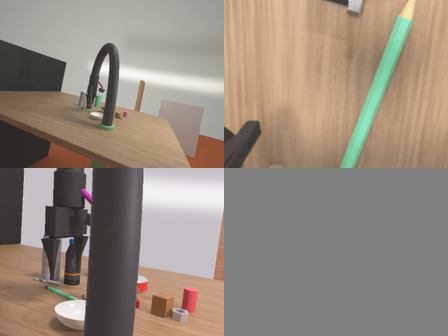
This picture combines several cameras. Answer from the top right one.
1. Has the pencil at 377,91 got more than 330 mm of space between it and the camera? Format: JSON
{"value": false}
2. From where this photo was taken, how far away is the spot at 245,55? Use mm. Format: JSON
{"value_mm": 187}
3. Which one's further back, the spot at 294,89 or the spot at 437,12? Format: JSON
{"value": "spot at 294,89"}
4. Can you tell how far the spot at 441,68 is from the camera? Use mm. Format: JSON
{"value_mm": 174}
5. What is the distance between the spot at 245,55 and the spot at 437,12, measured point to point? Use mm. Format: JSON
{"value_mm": 115}
